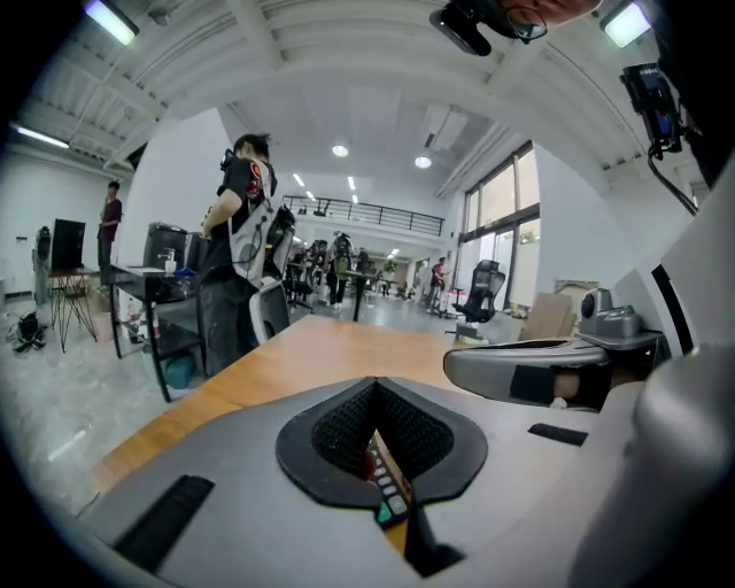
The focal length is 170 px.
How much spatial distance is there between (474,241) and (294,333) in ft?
18.204

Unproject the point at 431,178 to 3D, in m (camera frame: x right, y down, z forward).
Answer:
(2.124, -4.132, 5.474)

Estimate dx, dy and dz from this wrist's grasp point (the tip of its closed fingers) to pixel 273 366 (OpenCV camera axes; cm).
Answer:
(-26.5, 14.2, 28.7)

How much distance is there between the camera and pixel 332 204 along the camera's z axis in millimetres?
6226

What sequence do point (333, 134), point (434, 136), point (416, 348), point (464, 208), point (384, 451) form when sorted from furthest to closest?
point (464, 208)
point (333, 134)
point (434, 136)
point (416, 348)
point (384, 451)

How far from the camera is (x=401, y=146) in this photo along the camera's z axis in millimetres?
4373

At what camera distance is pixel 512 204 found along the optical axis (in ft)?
10.530

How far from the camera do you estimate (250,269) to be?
0.686 meters

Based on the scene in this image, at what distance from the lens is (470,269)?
187.12 inches

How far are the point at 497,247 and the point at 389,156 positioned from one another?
4.363 meters

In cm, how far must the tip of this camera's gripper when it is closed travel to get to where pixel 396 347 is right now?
61.2

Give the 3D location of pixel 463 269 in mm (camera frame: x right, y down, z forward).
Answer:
(2859, -723, 5090)

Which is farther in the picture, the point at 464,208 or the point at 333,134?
the point at 464,208

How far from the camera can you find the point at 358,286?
66.93 inches

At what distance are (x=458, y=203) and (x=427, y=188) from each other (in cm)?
142.3

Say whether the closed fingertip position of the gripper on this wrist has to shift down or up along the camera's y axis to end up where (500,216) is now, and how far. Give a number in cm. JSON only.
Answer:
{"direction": "up", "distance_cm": 200.0}

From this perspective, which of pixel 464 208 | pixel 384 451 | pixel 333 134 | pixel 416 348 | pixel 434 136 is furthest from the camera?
pixel 464 208

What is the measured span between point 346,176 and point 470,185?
444.8 cm

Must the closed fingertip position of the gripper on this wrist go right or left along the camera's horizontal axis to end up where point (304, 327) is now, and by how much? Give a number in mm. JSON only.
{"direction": "left", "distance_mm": 309}

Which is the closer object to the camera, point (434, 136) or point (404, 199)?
point (434, 136)

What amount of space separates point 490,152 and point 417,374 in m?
5.639

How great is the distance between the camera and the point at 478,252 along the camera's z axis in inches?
177.45

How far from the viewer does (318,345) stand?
0.589m

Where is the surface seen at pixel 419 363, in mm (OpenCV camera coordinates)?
(165, 250, 572)

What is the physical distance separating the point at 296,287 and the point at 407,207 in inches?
218.42

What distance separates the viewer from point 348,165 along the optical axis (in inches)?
212.61

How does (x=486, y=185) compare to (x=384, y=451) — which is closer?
(x=384, y=451)
